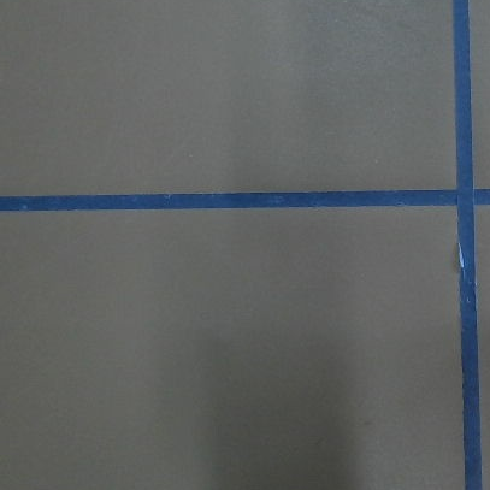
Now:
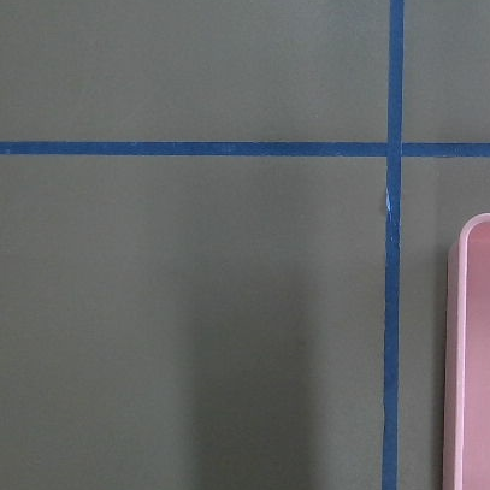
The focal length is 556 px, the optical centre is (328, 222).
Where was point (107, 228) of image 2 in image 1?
[138, 293]
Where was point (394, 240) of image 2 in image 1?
[469, 301]
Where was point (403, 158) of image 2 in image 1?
[477, 207]
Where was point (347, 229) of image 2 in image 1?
[414, 289]
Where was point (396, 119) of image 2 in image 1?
[466, 163]
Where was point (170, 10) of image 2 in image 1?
[206, 46]
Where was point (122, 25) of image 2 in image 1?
[152, 64]
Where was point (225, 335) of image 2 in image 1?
[277, 416]
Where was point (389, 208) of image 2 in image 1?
[462, 265]
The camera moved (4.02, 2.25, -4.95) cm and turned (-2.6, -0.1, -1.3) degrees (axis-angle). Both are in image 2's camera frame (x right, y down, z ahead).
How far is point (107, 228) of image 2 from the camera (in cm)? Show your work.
In image 1: (138, 293)
Lens distortion: small
With the camera's turn undone = (138, 293) rotated by (2.6, 0.1, 1.3) degrees = (139, 263)
Shift in y = 263 - 228 = 35 px
Pixels from centre = 263 - 222 = 41 px
Depth = (focal length × move down - pixels from centre × move ahead) / shift = (556 × 2.25 - 41 × (-4.95)) / 35 = (1251 - (-202.95)) / 35 = 1453.95 / 35 = 41.5 cm
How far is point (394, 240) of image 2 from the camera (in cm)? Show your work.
In image 1: (469, 301)
Lens distortion: small
With the camera's turn undone = (469, 301) rotated by (2.6, 0.1, 1.3) degrees = (468, 279)
Shift in x = 468 - 394 = 74 px
Pixels from centre = 468 - 328 = 140 px
Depth = (focal length × move right - pixels from centre × move ahead) / shift = (556 × 4.02 - 140 × (-4.95)) / 74 = (2235.12 - (-693)) / 74 = 2928.12 / 74 = 39.6 cm
